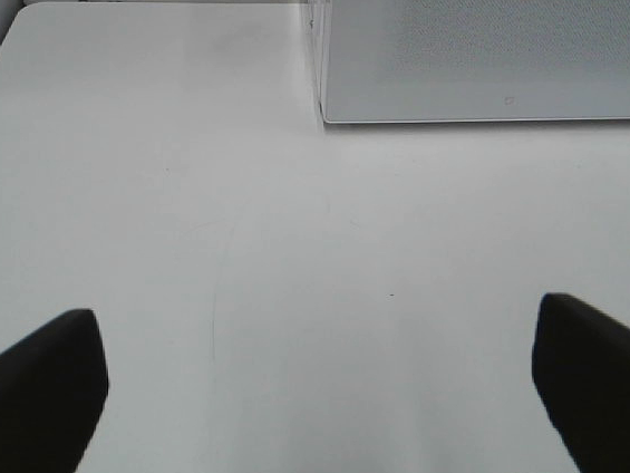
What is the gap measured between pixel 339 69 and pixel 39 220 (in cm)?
29.0

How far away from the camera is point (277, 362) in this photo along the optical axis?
392 mm

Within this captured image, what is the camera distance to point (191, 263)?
1.460 feet

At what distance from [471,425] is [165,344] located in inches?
8.56

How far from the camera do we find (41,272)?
437 mm

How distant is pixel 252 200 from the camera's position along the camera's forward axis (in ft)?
1.61

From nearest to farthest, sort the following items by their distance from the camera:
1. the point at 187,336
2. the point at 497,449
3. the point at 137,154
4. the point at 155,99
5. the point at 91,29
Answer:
the point at 497,449 → the point at 187,336 → the point at 137,154 → the point at 155,99 → the point at 91,29

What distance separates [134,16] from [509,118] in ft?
1.54

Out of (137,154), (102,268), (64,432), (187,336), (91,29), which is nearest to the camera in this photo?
(64,432)

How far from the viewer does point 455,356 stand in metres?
0.40

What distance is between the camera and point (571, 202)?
1.626 feet

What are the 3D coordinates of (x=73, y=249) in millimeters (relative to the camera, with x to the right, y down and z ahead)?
(-196, 10, 453)

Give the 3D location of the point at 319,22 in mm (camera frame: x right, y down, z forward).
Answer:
(4, -198, 508)

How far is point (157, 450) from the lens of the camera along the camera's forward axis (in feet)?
1.16

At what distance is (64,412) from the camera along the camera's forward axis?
0.10m

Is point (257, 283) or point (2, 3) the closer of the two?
point (257, 283)

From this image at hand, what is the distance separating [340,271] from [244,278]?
0.252 feet

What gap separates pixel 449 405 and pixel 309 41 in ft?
1.51

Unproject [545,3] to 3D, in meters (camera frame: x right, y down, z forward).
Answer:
(0.191, -0.193, 0.454)

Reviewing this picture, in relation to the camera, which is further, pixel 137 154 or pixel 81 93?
pixel 81 93

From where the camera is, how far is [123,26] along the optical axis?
0.67 meters

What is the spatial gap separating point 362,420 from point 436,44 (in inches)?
12.55

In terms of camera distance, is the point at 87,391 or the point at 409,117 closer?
the point at 87,391
